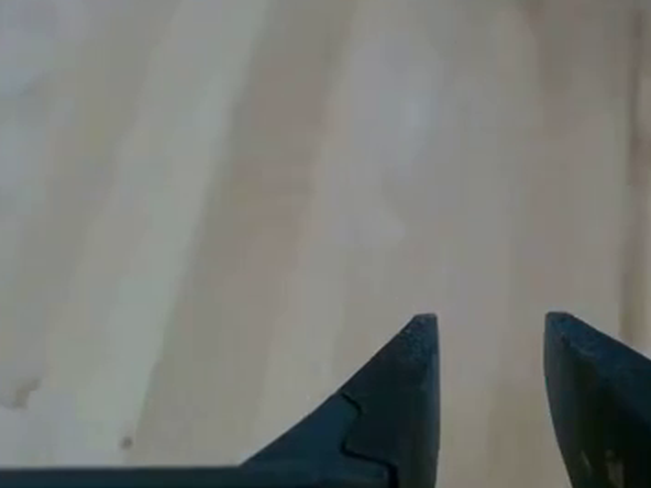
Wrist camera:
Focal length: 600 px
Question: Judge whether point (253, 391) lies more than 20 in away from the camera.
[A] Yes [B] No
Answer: B

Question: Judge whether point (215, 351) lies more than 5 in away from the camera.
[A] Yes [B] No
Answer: A

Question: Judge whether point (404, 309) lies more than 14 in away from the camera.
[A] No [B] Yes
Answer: A

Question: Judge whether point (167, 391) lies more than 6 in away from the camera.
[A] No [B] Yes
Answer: B

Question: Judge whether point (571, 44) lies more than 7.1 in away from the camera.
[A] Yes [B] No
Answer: A

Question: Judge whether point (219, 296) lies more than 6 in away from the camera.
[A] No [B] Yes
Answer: B

